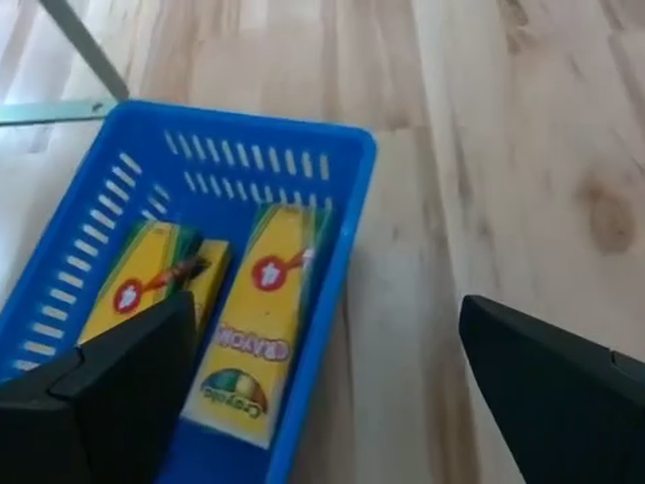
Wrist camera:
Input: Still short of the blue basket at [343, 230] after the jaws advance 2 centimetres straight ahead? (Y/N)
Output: Y
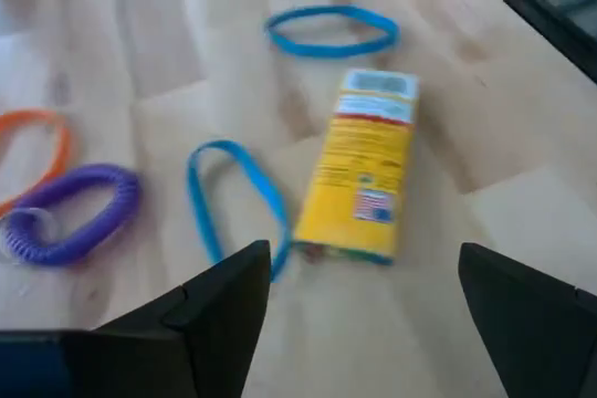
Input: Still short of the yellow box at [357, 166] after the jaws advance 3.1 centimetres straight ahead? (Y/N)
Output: Y
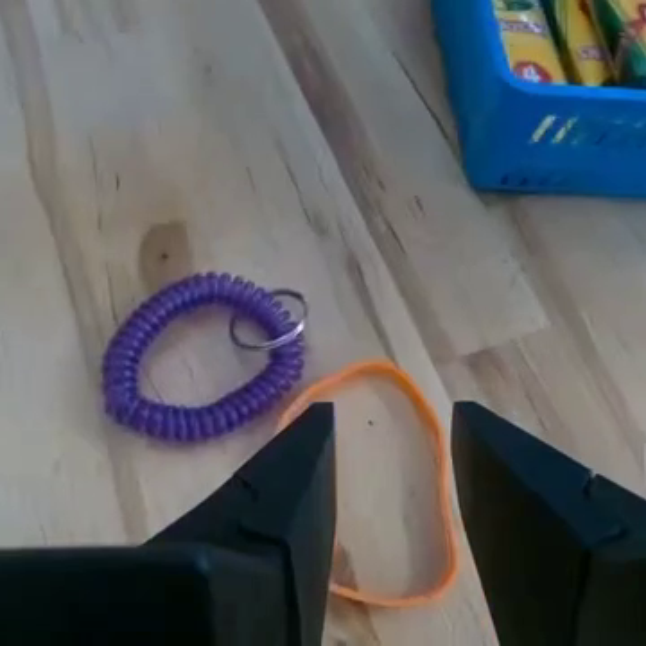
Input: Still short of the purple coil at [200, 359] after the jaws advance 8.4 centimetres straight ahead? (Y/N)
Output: N
